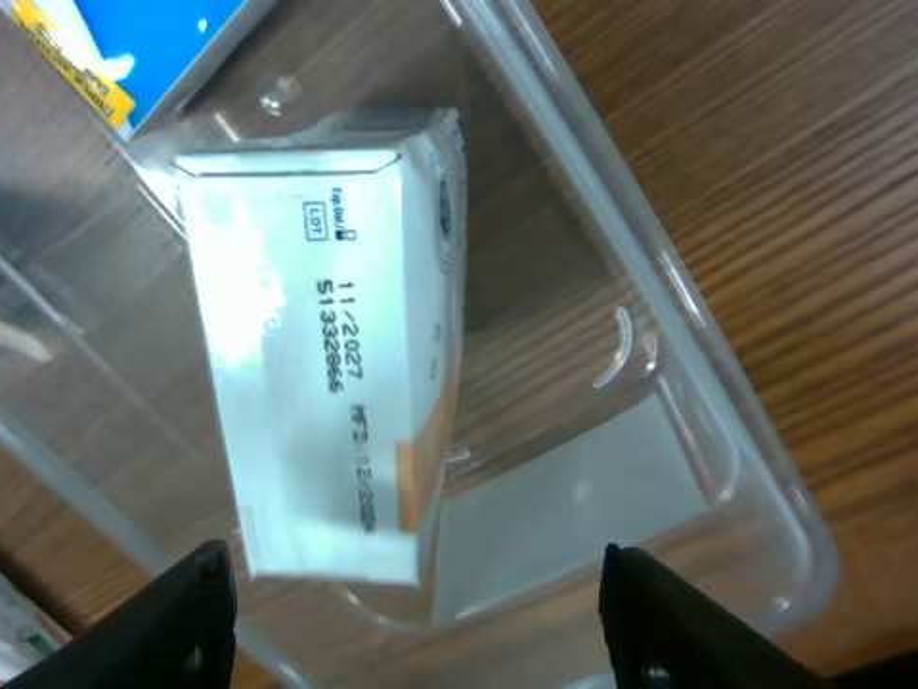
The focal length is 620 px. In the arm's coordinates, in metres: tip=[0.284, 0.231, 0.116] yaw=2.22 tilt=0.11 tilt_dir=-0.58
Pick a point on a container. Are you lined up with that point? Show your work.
Container: at (616, 446)
Where the gripper would land: (443, 495)
Gap right in the image ≈ 0.050 m
Gap up in the image ≈ -0.050 m, after correcting for the viewing angle (in raw pixels, the point is above the landing spot)
Image right, in the arm's axes = (cos(yaw), sin(yaw)) = (cos(2.22), sin(2.22)) = (-0.605, 0.797)
Image up, in the arm's axes = (-sin(yaw), cos(yaw)) = (-0.797, -0.605)
Move = gap right × image right + gap up × image up = 0.050 × (-0.605, 0.797) + (-0.050) × (-0.797, -0.605) = (0.010, 0.070) m
New position = tip + move = (0.284, 0.231) + (0.010, 0.070) = (0.294, 0.301) m
Distance to move = √(0.010² + 0.070²) = 0.071 m
Lined up (within 0.02 m)? 0.071 ≥ 0.02, so no
